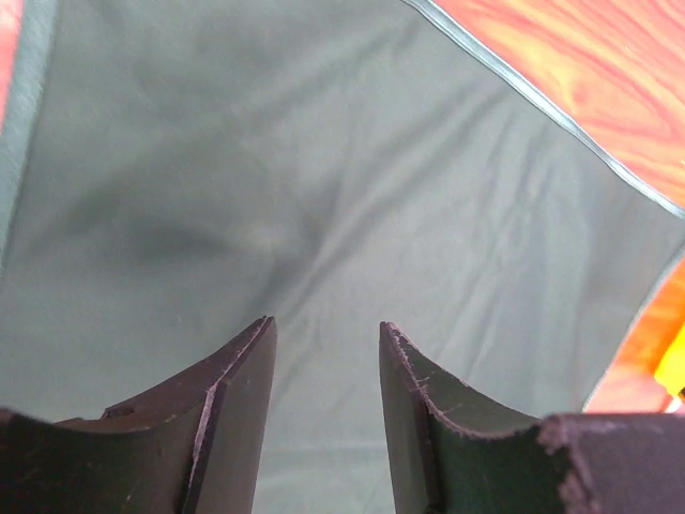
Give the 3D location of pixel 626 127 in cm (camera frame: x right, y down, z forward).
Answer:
(18.4, -8.8, 27.4)

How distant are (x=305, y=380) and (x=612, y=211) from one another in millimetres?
252

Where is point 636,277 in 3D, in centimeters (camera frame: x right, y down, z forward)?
(25.0, 1.5, 36.0)

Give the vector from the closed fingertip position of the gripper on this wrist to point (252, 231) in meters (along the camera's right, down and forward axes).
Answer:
(-0.034, -0.037, 0.031)

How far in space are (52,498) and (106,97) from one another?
0.440ft

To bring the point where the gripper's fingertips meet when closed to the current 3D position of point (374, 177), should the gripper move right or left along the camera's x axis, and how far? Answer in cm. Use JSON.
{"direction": "right", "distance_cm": 2.0}

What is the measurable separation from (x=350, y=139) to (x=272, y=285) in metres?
0.075

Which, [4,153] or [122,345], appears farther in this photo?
[122,345]

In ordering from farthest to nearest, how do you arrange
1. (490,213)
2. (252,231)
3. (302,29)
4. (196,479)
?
(490,213)
(252,231)
(302,29)
(196,479)

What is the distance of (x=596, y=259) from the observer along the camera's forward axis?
1.045 feet

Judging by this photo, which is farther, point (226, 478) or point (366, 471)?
point (366, 471)

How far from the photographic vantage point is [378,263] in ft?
0.716

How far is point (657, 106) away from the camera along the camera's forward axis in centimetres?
28.1

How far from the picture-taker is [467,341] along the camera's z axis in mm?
280

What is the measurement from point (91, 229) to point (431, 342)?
19.5 cm

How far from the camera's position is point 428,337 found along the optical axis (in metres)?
0.260

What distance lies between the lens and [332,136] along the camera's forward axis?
0.180m

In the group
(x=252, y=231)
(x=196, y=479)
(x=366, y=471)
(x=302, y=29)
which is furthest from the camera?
(x=366, y=471)

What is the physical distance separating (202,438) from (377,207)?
0.149 meters

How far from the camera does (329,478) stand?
0.874 ft

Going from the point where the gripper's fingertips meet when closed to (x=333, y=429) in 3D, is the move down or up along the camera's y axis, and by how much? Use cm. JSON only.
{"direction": "down", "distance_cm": 7.8}

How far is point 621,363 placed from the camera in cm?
41.6

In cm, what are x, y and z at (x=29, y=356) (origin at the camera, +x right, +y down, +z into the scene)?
(-12.1, 3.6, 15.6)

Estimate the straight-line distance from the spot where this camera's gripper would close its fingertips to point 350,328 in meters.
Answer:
0.079

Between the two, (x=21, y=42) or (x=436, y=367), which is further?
(x=21, y=42)

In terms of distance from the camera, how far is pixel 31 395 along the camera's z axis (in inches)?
6.35

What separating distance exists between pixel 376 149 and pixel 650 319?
14.82 inches
